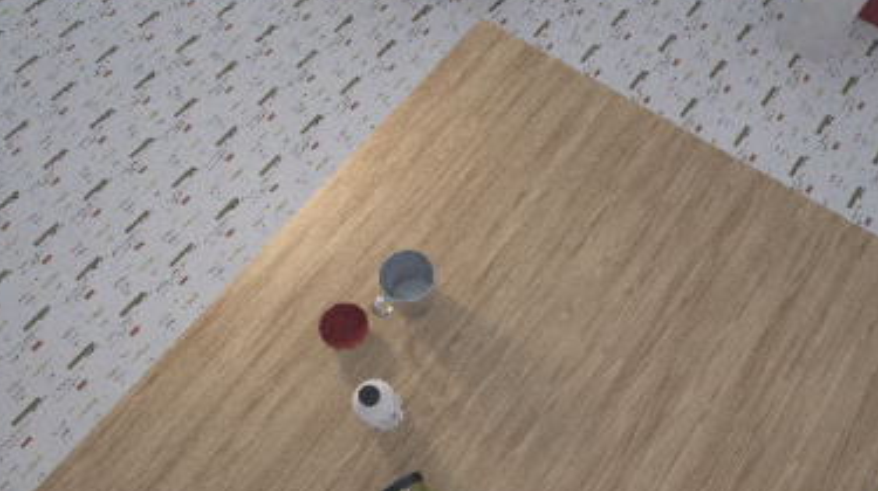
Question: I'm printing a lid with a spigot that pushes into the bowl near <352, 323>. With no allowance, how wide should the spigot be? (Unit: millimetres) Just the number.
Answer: 78

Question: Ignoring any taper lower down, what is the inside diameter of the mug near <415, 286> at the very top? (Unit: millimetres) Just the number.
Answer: 86

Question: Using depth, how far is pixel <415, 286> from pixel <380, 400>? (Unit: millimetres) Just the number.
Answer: 245

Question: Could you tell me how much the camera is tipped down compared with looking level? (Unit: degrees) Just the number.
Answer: 63

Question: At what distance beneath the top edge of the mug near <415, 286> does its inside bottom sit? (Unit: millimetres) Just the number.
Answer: 95

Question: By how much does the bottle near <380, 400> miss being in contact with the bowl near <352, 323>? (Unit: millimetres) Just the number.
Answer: 79

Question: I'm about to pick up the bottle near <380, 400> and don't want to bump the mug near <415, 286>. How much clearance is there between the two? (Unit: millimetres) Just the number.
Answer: 114

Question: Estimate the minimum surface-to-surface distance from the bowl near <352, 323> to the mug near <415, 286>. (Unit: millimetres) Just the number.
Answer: 16

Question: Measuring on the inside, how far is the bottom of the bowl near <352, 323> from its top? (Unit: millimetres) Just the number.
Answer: 28

